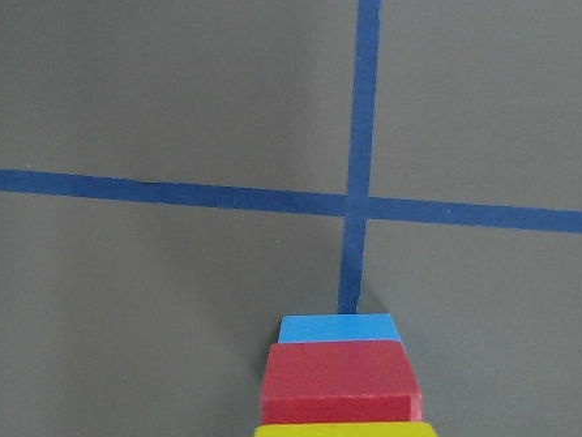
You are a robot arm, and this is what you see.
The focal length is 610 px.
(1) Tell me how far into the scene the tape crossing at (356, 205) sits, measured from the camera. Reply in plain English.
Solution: About 10.7 inches.
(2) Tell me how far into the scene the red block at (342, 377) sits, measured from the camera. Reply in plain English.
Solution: About 7.9 inches.
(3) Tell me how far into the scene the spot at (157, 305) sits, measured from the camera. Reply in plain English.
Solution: About 11.1 inches.
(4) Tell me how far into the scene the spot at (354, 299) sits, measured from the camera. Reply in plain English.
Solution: About 11.0 inches.
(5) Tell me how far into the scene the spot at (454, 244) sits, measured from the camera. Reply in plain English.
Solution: About 10.8 inches.
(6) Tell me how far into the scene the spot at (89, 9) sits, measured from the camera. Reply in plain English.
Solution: About 10.4 inches.
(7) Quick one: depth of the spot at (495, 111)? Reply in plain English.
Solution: Close to 10.4 inches.
